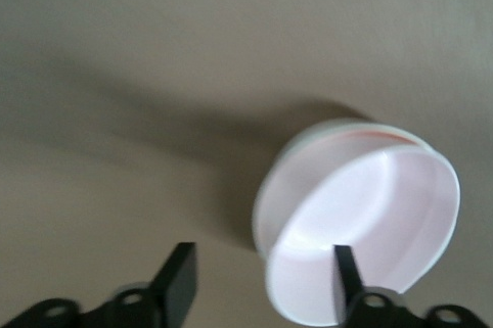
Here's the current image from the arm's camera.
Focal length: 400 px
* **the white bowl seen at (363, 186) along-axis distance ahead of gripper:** 8.3 cm
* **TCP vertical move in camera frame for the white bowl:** up
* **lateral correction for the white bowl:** right
